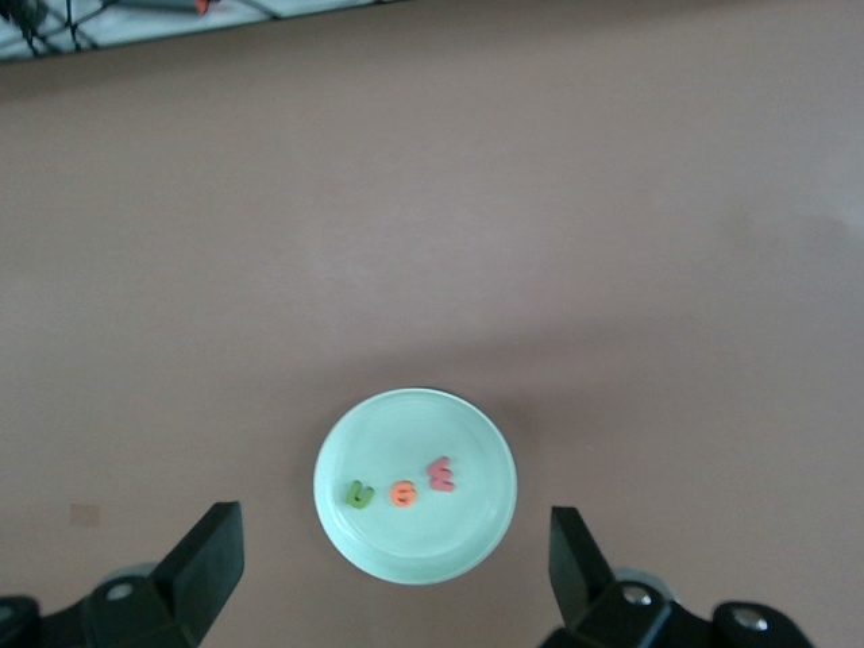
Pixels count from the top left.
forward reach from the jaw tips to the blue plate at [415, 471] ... 35.9 cm
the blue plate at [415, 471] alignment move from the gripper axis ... 0.7 cm left, then 13.2 cm down
